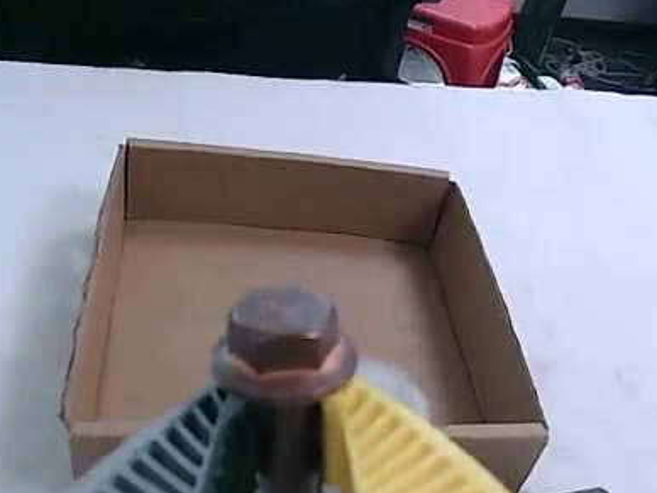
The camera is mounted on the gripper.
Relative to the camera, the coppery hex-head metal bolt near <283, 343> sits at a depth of 11.1 cm.
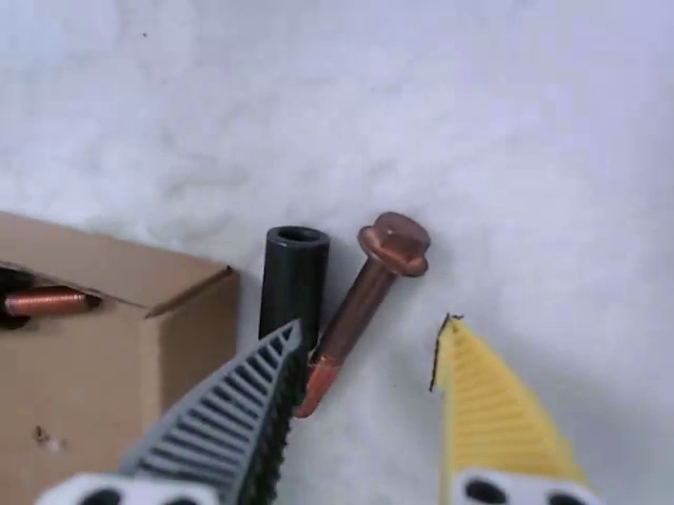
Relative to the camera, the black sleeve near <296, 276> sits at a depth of 14.7 cm.
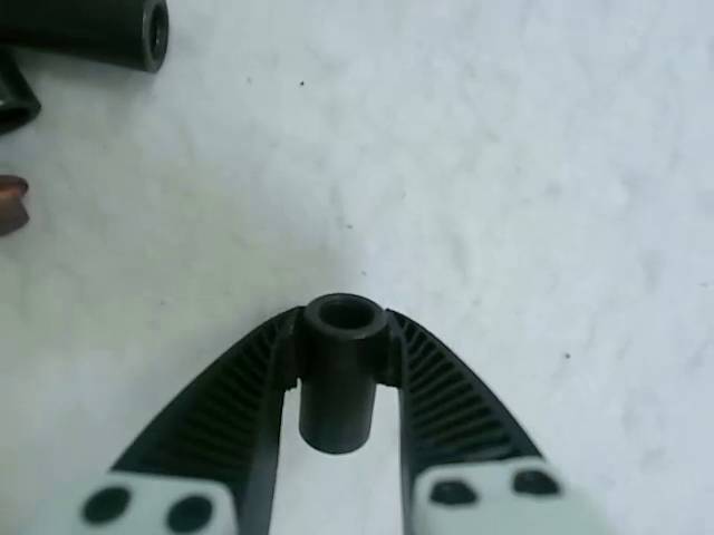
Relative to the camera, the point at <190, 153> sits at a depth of 14.7 cm.
